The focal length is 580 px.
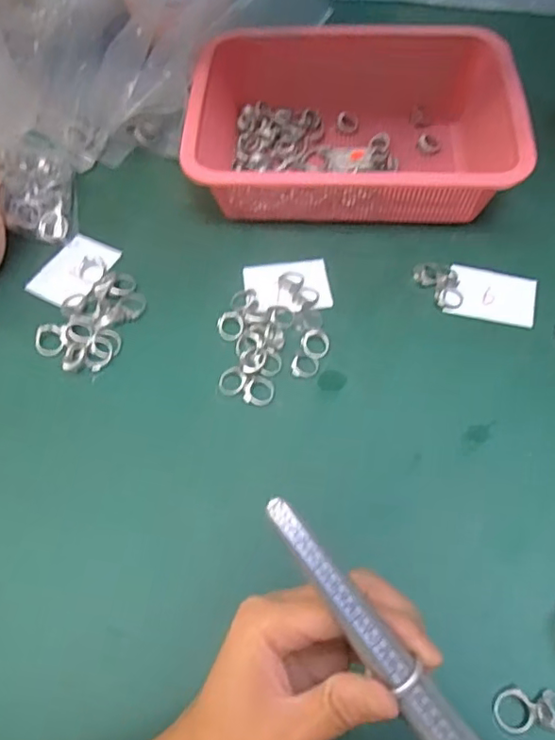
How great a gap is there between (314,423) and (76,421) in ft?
0.628

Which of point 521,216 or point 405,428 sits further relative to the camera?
point 521,216

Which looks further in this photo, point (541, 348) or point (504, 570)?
point (541, 348)

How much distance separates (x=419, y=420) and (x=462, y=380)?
0.053 meters

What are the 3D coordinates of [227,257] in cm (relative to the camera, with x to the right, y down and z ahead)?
(-4.7, -10.6, 54.5)

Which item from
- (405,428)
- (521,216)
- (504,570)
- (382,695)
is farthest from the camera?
(521,216)

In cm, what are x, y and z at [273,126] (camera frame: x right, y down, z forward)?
(-0.5, -25.8, 61.2)

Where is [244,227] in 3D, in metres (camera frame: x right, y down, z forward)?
(-0.032, -0.141, 0.574)

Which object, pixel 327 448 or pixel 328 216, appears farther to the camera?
pixel 328 216

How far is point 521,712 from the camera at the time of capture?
34.6 centimetres

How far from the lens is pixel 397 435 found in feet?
1.470

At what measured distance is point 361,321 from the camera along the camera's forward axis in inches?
19.67

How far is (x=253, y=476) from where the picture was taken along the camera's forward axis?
44.5 cm

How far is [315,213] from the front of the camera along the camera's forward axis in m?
0.569

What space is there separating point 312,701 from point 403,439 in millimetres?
249

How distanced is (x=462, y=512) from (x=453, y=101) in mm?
442

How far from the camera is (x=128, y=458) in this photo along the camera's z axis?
0.450 m

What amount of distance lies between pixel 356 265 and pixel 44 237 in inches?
11.74

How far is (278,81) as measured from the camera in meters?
0.617

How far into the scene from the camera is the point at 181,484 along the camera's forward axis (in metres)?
0.442

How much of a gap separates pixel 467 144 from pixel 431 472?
35.7 centimetres

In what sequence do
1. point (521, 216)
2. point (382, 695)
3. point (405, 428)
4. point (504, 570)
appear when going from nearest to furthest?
point (382, 695) → point (504, 570) → point (405, 428) → point (521, 216)

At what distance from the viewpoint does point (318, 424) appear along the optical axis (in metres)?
0.459
